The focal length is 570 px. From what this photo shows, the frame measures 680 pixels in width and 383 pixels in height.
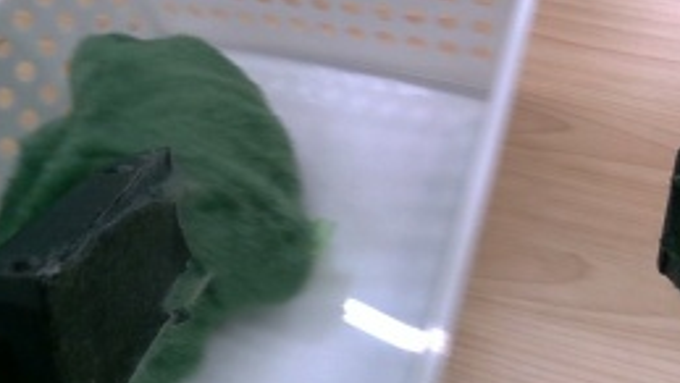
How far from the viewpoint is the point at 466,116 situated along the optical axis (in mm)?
252

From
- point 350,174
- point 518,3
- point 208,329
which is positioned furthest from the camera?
point 350,174

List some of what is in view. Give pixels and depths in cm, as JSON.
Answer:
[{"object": "bare desk", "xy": [660, 38], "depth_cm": 25.4}]

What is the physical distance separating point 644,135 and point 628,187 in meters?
0.027

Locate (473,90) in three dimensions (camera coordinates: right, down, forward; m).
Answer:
(0.061, -0.046, 0.255)

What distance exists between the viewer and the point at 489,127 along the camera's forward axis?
154 mm

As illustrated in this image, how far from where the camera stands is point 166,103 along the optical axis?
7.77 inches

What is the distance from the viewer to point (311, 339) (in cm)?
21.9

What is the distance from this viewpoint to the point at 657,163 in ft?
0.736

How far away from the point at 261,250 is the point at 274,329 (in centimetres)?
4.8

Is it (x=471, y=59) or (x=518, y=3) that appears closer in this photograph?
(x=518, y=3)

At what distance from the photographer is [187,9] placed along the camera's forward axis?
28.6 cm

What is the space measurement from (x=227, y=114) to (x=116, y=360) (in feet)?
0.449

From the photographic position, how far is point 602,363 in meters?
0.195

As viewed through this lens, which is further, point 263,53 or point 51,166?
point 263,53

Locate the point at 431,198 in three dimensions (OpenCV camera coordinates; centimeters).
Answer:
(3.9, 0.2, 23.7)

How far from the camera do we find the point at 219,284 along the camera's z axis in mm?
190
